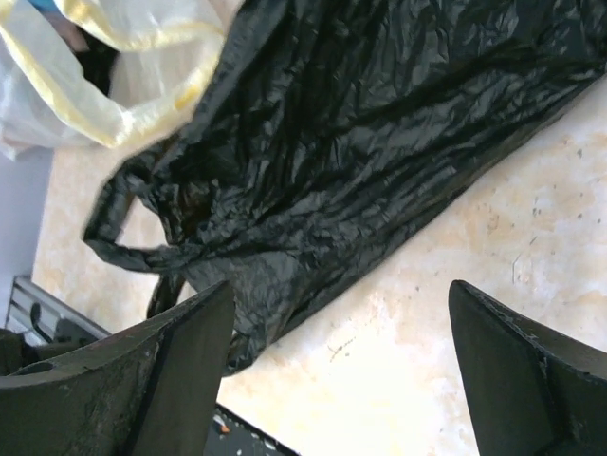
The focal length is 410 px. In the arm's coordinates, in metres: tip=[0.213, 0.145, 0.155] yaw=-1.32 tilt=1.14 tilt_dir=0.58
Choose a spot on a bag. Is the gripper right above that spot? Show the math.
Bag: at (376, 97)
Spot straight below the gripper: (470, 293)
Gap right in the picture ~ -0.024 m
Gap up in the picture ~ 0.109 m
Picture right, in the arm's axes = (cos(yaw), sin(yaw)) = (cos(-1.32), sin(-1.32)) = (0.248, -0.969)
Picture up, in the arm's axes = (-sin(yaw), cos(yaw)) = (0.969, 0.248)
Move = gap right * picture right + gap up * picture up = -0.024 * (0.248, -0.969) + 0.109 * (0.969, 0.248) = (0.100, 0.050) m
Target = tip + move = (0.213, 0.145) + (0.100, 0.050) = (0.313, 0.195) m
Distance to move = sqrt(0.100**2 + 0.050**2) = 0.112 m
Lined up (within 0.02 m)? 0.112 >= 0.02, so no
